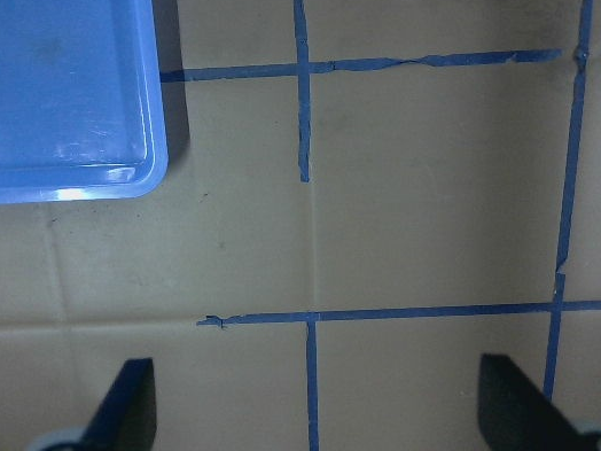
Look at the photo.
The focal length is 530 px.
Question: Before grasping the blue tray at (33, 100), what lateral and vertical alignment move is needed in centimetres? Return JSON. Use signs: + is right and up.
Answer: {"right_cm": -22.5, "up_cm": 9.6}

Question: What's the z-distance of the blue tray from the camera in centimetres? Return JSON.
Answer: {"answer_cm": 46.7}

